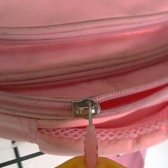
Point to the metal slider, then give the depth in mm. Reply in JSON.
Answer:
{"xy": [86, 108], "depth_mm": 108}

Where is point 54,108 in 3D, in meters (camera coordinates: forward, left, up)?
(0.111, 0.016, -0.014)

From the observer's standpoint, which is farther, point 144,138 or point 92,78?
point 92,78

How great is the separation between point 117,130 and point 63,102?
0.124ft

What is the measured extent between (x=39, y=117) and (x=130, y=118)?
0.190ft

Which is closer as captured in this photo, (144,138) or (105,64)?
(144,138)

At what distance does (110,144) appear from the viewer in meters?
0.12

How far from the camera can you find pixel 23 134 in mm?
115

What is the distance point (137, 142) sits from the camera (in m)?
0.12

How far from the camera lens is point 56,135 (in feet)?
0.37

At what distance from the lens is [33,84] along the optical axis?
0.14 meters

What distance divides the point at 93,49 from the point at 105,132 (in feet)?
0.21

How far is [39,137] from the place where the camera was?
0.374ft

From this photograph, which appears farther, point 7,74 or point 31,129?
point 7,74

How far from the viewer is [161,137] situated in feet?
0.41

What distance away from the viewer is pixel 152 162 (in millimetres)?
219

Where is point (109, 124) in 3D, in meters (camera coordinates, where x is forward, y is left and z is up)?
(0.123, -0.016, -0.026)
